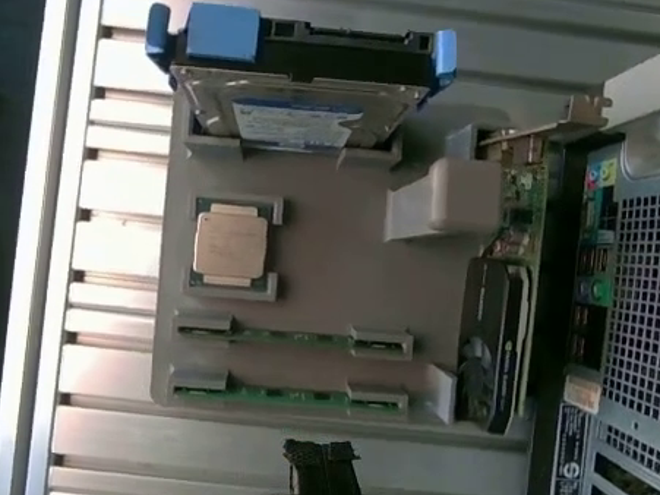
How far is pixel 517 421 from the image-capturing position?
384 mm

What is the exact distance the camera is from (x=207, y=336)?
338 millimetres

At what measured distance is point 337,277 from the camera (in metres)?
0.37

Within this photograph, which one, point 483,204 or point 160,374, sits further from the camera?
point 160,374

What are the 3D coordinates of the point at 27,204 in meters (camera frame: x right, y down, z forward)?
(-0.196, -0.028, 0.359)

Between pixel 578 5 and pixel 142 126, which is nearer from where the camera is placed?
pixel 142 126

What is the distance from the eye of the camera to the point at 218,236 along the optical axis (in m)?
0.35

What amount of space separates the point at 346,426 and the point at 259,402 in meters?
0.07

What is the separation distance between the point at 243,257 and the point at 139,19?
171 mm

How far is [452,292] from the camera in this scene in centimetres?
37.4

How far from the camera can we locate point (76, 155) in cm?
36.3

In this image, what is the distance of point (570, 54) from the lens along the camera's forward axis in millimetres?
394

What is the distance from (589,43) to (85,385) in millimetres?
402

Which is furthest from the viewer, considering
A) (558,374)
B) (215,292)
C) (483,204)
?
(558,374)

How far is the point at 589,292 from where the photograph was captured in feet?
1.17

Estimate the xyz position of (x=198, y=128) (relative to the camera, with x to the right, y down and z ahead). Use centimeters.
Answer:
(-7.7, -7.0, 33.2)

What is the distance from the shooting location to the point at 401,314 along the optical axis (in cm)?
37.1

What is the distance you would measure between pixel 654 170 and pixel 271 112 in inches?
7.89

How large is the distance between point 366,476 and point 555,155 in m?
0.24

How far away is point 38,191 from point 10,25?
3.535 feet

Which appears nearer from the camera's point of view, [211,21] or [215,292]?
[211,21]

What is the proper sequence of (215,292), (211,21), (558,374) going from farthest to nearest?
(558,374) > (215,292) > (211,21)

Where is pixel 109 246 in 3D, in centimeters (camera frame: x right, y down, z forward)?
(-14.3, 0.0, 36.4)
